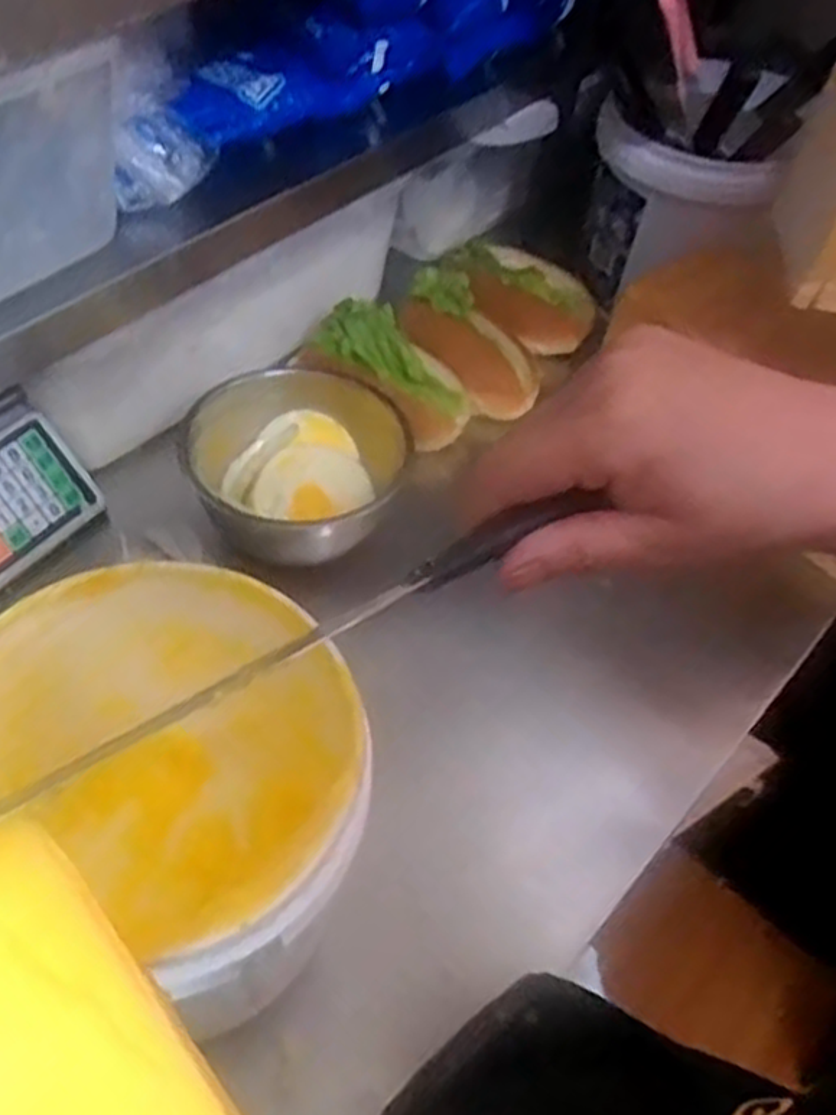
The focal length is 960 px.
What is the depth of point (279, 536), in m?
0.697
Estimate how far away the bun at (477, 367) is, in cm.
88.6
